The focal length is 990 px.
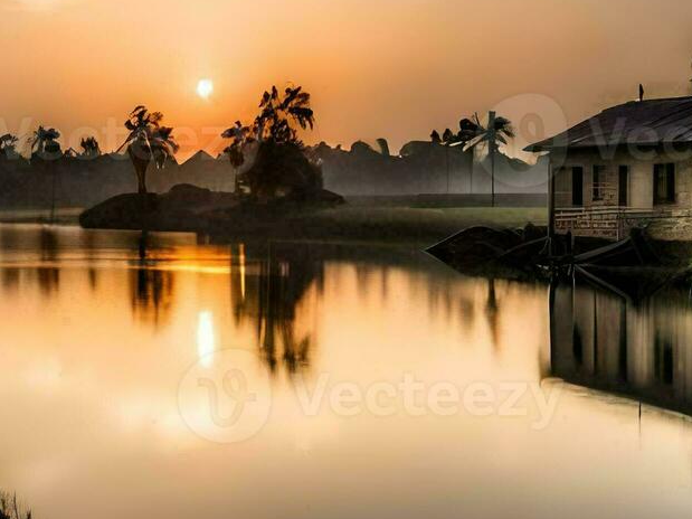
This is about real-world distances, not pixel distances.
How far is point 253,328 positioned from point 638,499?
19.1 metres

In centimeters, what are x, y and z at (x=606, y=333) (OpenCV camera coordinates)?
(735, 206, 2882)

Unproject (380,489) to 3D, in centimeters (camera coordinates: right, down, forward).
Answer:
(47, 317, 1418)

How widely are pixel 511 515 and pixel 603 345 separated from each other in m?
14.6

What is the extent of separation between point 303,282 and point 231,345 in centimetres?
1905

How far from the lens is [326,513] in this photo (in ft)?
42.6

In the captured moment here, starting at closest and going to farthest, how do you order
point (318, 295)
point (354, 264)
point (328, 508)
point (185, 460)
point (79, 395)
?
point (328, 508)
point (185, 460)
point (79, 395)
point (318, 295)
point (354, 264)

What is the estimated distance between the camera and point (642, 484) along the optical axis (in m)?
14.3

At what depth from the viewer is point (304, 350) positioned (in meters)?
26.9

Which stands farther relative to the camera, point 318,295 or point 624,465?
point 318,295

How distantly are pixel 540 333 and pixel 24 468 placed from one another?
1783cm

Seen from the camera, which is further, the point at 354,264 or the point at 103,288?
the point at 354,264

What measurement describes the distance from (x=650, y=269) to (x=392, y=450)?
26.8m

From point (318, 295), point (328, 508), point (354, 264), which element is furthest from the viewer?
point (354, 264)

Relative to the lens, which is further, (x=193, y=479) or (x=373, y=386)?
(x=373, y=386)

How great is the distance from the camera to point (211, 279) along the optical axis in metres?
49.1

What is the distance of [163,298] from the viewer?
40483mm

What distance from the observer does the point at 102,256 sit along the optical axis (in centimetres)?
6649

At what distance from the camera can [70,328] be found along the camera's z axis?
1219 inches

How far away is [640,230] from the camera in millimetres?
43534

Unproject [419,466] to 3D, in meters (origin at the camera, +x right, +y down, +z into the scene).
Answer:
(1.10, 3.11, 15.40)

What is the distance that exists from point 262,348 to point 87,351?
4665mm

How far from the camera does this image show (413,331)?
1194 inches
